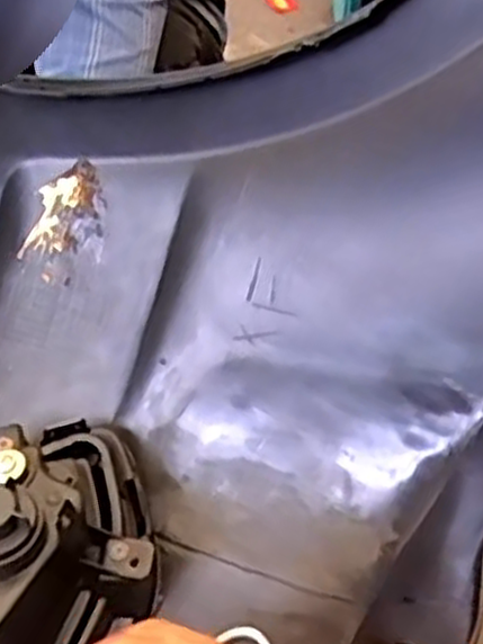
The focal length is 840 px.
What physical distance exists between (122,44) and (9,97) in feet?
0.618

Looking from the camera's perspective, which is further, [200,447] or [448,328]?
[200,447]

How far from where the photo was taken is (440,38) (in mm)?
482

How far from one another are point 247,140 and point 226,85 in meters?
0.040

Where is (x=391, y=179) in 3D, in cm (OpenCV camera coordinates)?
(9.3, -8.9, 51.6)

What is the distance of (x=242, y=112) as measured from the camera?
529 millimetres

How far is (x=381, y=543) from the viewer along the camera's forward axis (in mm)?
508

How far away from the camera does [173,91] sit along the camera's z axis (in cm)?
52.8

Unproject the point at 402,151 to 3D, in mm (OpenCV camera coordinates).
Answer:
(99, -106, 512)

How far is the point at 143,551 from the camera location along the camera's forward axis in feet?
1.647

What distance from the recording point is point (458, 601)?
0.462 meters

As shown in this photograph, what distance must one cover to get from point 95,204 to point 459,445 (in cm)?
28.7

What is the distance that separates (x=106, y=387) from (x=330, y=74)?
0.256m

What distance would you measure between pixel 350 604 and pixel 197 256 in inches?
9.20

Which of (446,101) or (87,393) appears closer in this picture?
(446,101)

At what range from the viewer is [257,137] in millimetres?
538

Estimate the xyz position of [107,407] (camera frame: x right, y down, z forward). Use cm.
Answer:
(-9.1, 5.7, 57.8)

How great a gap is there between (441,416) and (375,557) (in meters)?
0.092

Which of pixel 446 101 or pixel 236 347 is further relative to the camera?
pixel 236 347

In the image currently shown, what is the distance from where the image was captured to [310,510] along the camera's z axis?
1.749ft

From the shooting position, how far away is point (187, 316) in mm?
560
